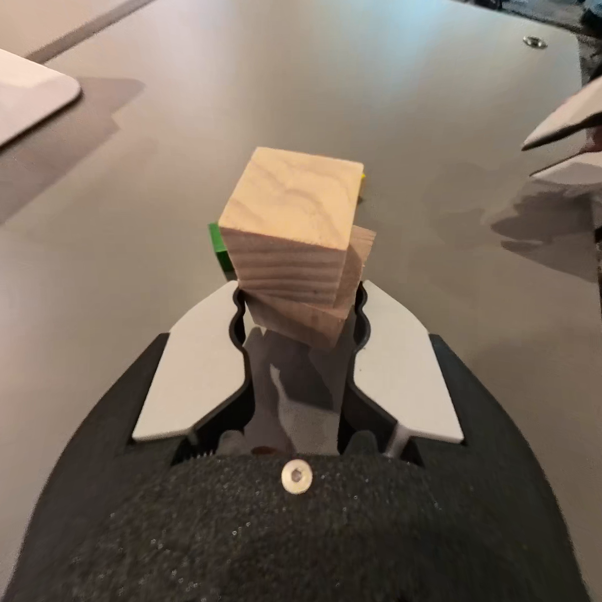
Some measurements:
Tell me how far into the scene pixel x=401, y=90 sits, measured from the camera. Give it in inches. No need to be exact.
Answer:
around 12 in
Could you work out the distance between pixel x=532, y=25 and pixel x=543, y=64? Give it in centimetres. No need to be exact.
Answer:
around 12 cm
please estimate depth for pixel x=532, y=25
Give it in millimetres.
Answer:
around 396 mm
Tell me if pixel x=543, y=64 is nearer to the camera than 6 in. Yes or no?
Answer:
no
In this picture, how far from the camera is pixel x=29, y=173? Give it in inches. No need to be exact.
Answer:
around 8 in
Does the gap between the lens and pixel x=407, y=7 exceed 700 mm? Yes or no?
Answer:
no
